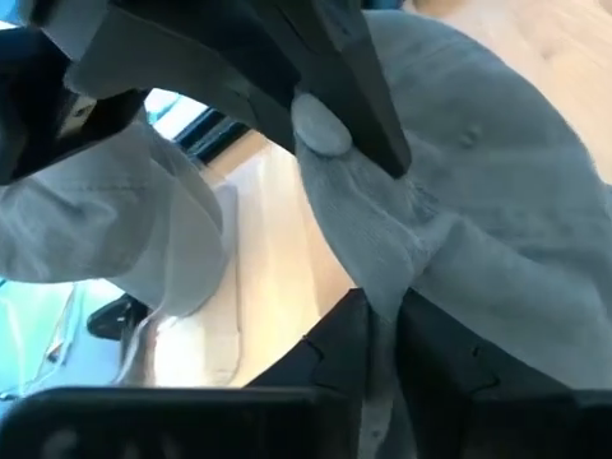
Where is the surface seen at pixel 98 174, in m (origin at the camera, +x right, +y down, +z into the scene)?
(-0.172, -0.046, 0.362)

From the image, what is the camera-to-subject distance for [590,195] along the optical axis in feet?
0.403

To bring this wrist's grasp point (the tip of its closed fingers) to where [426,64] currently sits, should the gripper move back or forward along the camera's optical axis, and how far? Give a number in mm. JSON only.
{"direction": "forward", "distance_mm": 25}

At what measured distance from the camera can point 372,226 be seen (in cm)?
10.0

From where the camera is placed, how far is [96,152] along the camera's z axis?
361mm

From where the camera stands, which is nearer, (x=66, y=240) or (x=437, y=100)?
(x=437, y=100)

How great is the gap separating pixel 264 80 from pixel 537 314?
9.9 cm

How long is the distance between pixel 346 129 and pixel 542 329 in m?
0.079

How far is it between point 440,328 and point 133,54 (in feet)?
0.316

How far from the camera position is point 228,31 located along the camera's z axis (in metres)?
0.108

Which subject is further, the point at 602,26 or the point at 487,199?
the point at 602,26

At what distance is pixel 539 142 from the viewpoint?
128 millimetres

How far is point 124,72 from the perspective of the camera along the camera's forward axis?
0.111 m

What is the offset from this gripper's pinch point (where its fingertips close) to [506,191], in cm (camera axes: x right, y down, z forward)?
(4.2, -3.2, 1.6)

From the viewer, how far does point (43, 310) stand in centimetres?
296.8

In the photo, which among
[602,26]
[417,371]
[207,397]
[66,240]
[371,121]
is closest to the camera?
[207,397]

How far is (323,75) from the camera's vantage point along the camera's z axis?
10.0cm

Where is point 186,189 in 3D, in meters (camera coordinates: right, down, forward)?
(-0.115, -0.039, 0.415)

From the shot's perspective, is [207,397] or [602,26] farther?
[602,26]

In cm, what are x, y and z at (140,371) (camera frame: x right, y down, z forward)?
(-17.8, 15.5, 46.6)

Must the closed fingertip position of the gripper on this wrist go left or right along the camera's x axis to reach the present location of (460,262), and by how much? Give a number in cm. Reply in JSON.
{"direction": "right", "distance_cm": 2.2}

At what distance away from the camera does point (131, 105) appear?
174 mm

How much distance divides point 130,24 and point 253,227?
335 mm

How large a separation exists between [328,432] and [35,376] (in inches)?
127.72

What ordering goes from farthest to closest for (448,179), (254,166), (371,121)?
(254,166) > (448,179) > (371,121)

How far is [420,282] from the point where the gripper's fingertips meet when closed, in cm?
1.1

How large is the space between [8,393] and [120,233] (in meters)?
3.205
